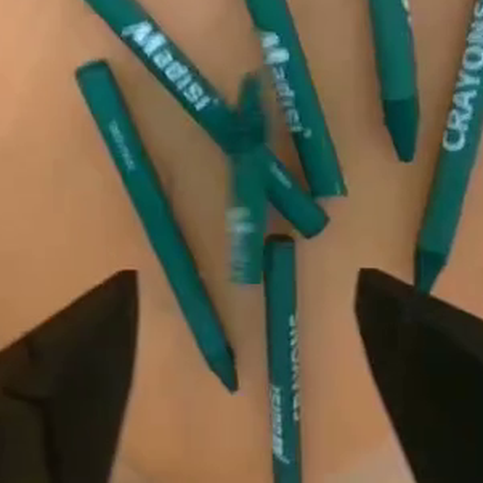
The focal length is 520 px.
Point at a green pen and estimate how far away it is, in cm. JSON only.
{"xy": [97, 82], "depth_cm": 11.1}
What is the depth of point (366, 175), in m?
0.122
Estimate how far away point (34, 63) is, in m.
0.117
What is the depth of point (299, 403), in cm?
13.2
